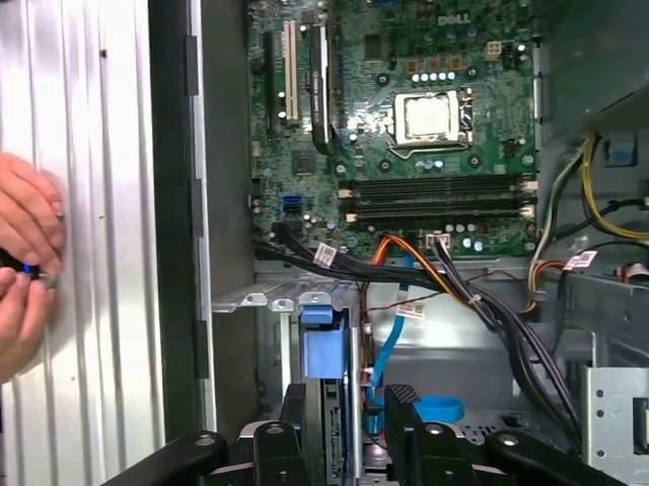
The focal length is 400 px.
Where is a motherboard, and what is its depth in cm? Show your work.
Pixel: (392, 126)
Edges: (250, 129), (534, 129)
Size in the image = 534 - 250 = 284 px
Physical size ≈ 24.6 cm
Depth = focal length · physical size / size in the image = 400 · 24.6 / 284 = 34.6 cm
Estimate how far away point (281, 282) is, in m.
0.36
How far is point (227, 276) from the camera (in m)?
0.29
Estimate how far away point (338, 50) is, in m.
0.34
